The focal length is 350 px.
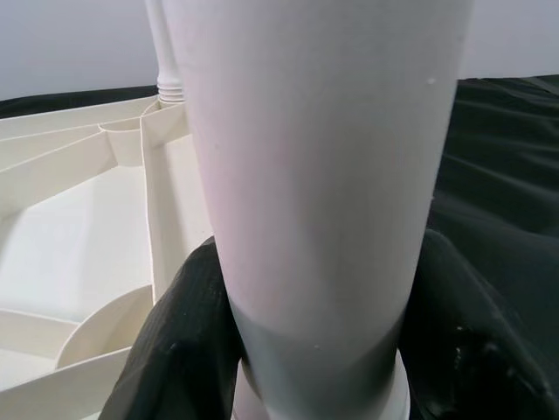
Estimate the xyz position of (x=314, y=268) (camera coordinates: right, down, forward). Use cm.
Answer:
(0.5, 0.9, 5.2)

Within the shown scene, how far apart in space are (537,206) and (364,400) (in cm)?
25.3

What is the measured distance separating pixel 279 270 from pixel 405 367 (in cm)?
3.6

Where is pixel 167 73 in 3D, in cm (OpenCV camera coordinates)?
(-11.4, -12.7, 34.3)

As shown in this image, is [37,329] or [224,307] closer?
[224,307]

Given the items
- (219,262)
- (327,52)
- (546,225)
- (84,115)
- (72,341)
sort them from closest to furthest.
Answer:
(327,52)
(219,262)
(72,341)
(546,225)
(84,115)

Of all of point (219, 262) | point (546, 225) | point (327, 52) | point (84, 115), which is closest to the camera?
point (327, 52)

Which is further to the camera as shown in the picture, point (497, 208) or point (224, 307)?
point (497, 208)

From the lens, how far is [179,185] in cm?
26.6

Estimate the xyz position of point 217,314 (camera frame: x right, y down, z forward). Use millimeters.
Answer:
(-11, 19, 60)

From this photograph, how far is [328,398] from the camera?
0.066 m

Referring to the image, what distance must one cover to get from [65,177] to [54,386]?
197mm

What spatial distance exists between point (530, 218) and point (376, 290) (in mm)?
242

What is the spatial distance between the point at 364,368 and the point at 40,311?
0.175 meters

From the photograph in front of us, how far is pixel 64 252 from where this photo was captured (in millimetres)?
216

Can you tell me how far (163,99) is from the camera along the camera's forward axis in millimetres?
355

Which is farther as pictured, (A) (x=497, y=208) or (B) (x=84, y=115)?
(B) (x=84, y=115)

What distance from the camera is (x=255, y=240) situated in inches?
2.09

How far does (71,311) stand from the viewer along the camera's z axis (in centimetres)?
17.2

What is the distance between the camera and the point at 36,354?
152 millimetres

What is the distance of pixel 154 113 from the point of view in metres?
0.339

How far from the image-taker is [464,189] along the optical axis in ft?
0.914

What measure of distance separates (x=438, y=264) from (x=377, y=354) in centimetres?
2.0
